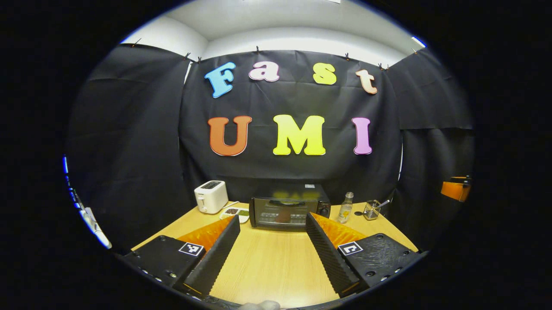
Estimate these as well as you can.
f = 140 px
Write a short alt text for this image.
Gripper's view of a tabletop with kitchen appliances below colourful letters on a black backdrop.
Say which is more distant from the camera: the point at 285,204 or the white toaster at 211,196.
I'd go with the white toaster.
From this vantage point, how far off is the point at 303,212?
I'd estimate 494 millimeters.
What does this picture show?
A fisheye view from a gripper shows a wooden table with a white toaster, a dark oven and some glassware, in front of black curtains hung with colourful letters.
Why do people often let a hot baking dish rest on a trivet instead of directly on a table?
The trivet keeps the heat from damaging the table's surface.
